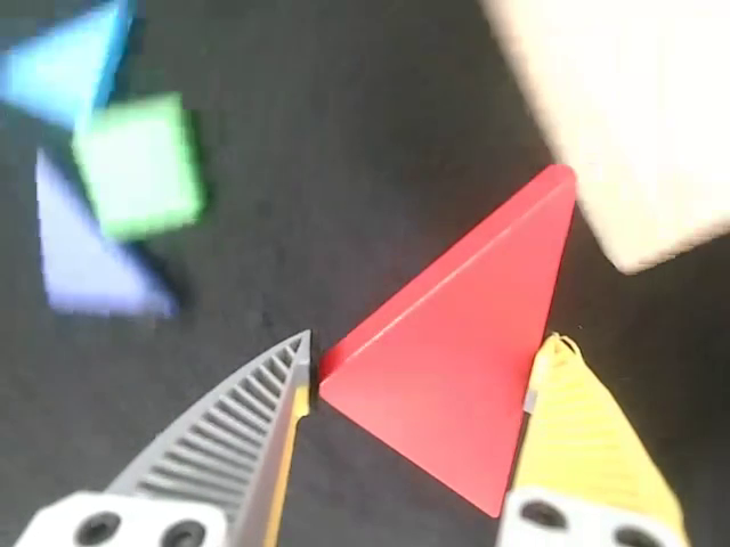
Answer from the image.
Q: What's the camera's distance to point x=159, y=143?
A: Relative to the camera, point x=159, y=143 sits at a depth of 16.4 centimetres.
Q: How far is the tray near x=639, y=127 from where the picture was taken?
A: Measured from the camera, the tray near x=639, y=127 is 15.7 centimetres away.
Q: What's the z-distance of point x=656, y=170 from the camera?
A: The distance from the camera to point x=656, y=170 is 16.0 centimetres.
